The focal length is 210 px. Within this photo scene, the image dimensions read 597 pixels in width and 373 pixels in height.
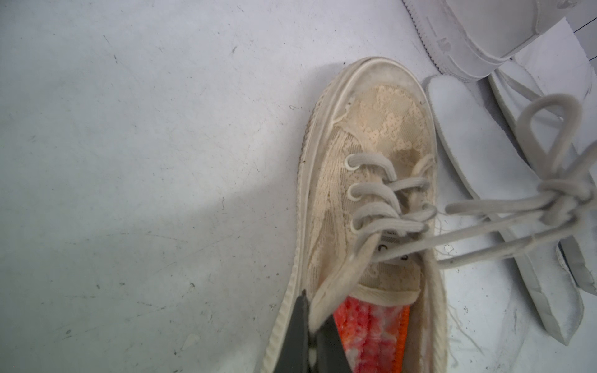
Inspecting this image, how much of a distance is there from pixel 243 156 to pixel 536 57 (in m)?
0.44

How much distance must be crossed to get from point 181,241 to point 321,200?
0.09 meters

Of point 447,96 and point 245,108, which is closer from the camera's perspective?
point 245,108

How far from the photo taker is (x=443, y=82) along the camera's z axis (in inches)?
8.62

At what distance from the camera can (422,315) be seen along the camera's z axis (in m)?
0.10

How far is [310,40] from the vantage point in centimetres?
17.9

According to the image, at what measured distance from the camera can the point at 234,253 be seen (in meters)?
0.13

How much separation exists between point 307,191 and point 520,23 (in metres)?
0.24

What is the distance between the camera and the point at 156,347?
0.361 ft

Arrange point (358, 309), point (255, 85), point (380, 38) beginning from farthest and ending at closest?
point (380, 38), point (255, 85), point (358, 309)

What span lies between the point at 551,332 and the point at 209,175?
321mm

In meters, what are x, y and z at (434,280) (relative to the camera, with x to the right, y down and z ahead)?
(0.066, 0.045, 0.107)

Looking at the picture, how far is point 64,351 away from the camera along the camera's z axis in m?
0.10

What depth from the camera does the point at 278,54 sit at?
0.546 feet

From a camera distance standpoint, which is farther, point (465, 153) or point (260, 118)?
point (465, 153)

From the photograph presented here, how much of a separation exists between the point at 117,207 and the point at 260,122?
9.7cm

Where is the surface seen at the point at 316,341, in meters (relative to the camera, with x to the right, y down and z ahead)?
(0.003, 0.046, 0.066)

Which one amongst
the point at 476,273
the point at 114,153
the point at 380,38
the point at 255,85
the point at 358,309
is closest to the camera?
the point at 358,309

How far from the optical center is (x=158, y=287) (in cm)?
11.5

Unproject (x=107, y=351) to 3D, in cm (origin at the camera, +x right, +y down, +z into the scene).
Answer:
(-9.9, 7.7, 10.4)

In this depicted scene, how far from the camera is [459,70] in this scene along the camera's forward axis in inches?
8.85

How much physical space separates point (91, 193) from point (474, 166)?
29.3cm

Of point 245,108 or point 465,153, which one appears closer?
point 245,108
